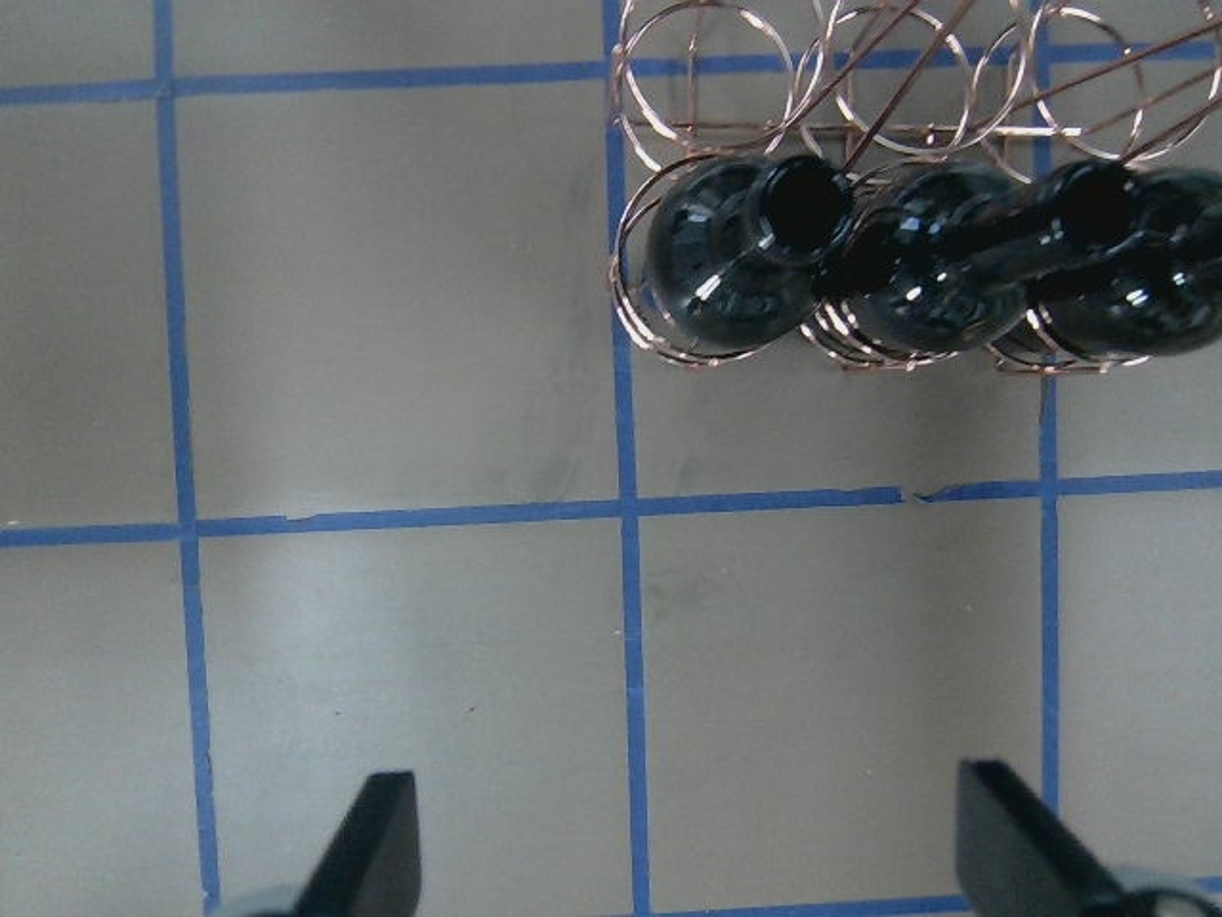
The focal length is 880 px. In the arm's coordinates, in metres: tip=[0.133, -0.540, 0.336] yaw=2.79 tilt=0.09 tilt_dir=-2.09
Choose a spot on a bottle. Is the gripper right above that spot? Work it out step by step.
Bottle: at (749, 230)
Going straight down, the gripper lands at: (630, 562)
Error right in the picture ≈ 0.028 m
Error up in the picture ≈ 0.121 m
Picture right, in the arm's axes = (cos(yaw), sin(yaw)) = (cos(2.79), sin(2.79)) = (-0.939, 0.344)
Picture up, in the arm's axes = (-sin(yaw), cos(yaw)) = (-0.344, -0.939)
Move = error right × picture right + error up × picture up = 0.028 × (-0.939, 0.344) + 0.121 × (-0.344, -0.939) = (-0.068, -0.104) m
New position = tip + move = (0.133, -0.540) + (-0.068, -0.104) = (0.065, -0.644) m
Length of the move = √((-0.068)² + (-0.104)²) = 0.124 m
Lined up (within 0.02 m)? 0.124 ≥ 0.02, so no
